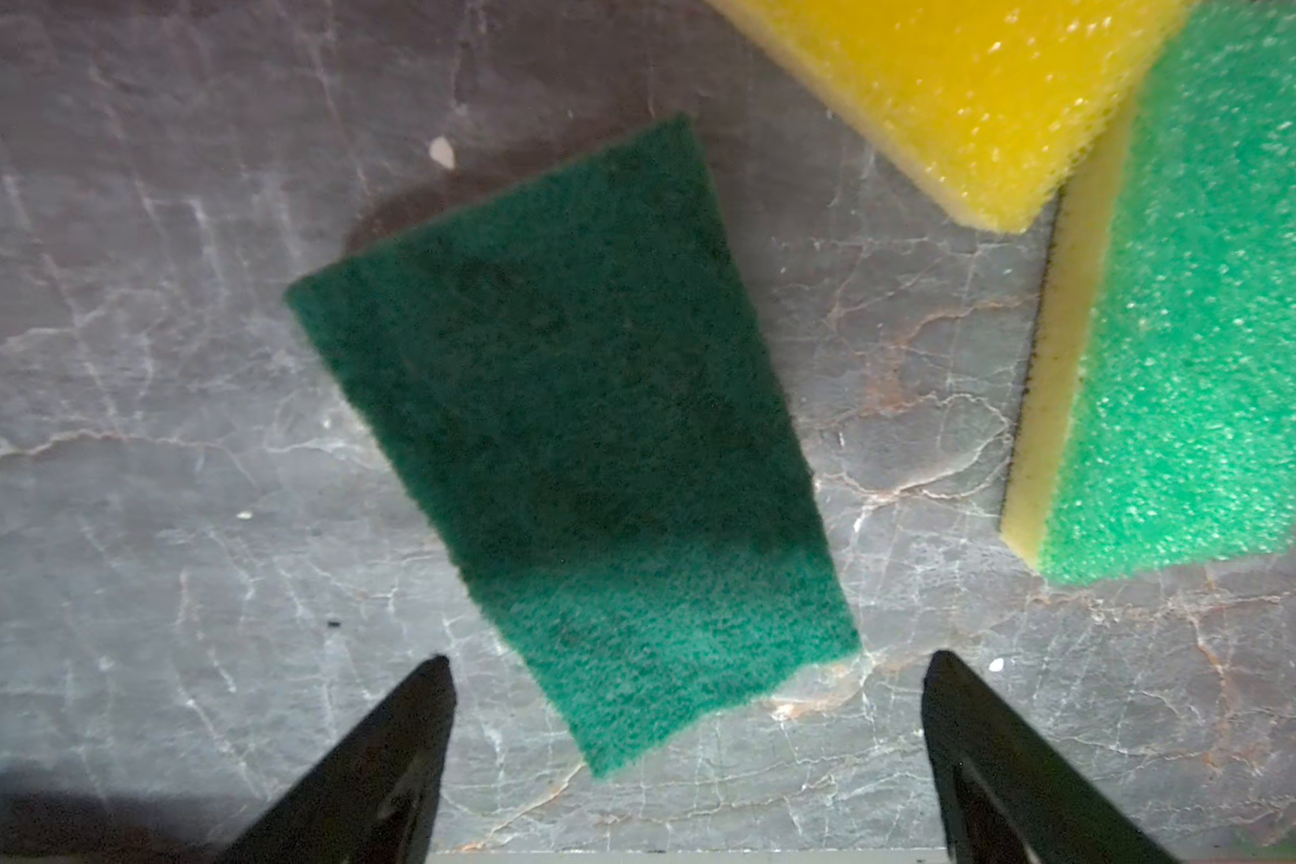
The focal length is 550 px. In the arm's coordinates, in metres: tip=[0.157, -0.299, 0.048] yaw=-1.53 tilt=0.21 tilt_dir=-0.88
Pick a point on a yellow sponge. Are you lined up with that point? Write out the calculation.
Yellow sponge: at (972, 15)
Spot straight below the gripper: (665, 600)
Gap right in the image ≈ 0.054 m
Gap up in the image ≈ 0.101 m
Image right, in the arm's axes = (cos(yaw), sin(yaw)) = (cos(-1.53), sin(-1.53)) = (0.041, -0.999)
Image up, in the arm's axes = (-sin(yaw), cos(yaw)) = (0.999, 0.041)
Move = gap right · image right + gap up · image up = 0.054 · (0.041, -0.999) + 0.101 · (0.999, 0.041) = (0.103, -0.050) m
New position = tip + move = (0.157, -0.299) + (0.103, -0.050) = (0.260, -0.349) m
Distance to move = √(0.103² + (-0.050)²) = 0.114 m
Lined up (within 0.02 m)? 0.114 ≥ 0.02, so no
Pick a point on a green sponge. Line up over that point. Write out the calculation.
Green sponge: at (539, 344)
Spot straight below the gripper: (665, 600)
Gap right in the image ≈ -0.020 m
Gap up in the image ≈ 0.052 m
Image right, in the arm's axes = (cos(yaw), sin(yaw)) = (cos(-1.53), sin(-1.53)) = (0.041, -0.999)
Image up, in the arm's axes = (-sin(yaw), cos(yaw)) = (0.999, 0.041)
Move = gap right · image right + gap up · image up = -0.020 · (0.041, -0.999) + 0.052 · (0.999, 0.041) = (0.051, 0.022) m
New position = tip + move = (0.157, -0.299) + (0.051, 0.022) = (0.208, -0.277) m
Distance to move = √(0.051² + 0.022²) = 0.056 m
Lined up to begin with (within 0.02 m)? 0.056 ≥ 0.02, so no
